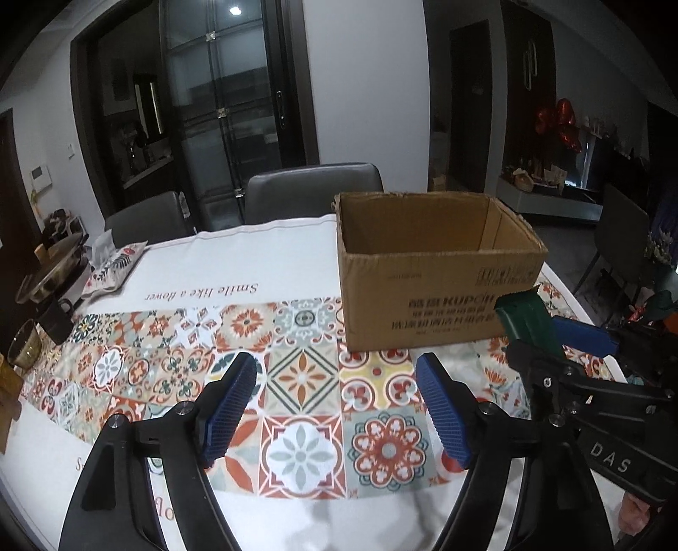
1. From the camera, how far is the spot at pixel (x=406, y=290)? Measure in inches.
10 in.
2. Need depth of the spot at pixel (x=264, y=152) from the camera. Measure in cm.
127 cm.
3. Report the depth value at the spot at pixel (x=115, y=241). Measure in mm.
657 mm.
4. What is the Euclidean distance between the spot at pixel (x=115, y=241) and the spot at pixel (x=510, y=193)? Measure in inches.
106 in.
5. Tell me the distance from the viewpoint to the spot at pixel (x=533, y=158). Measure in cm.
175 cm.
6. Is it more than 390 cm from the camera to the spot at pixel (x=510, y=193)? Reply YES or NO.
NO.
